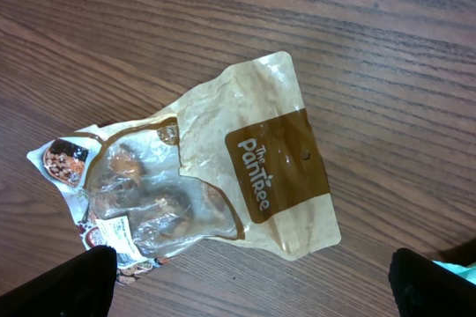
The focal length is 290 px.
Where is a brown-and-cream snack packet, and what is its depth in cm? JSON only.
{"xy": [228, 185], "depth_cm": 20.6}
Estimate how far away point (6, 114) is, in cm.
27.1
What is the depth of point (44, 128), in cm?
26.5
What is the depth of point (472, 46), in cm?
18.2
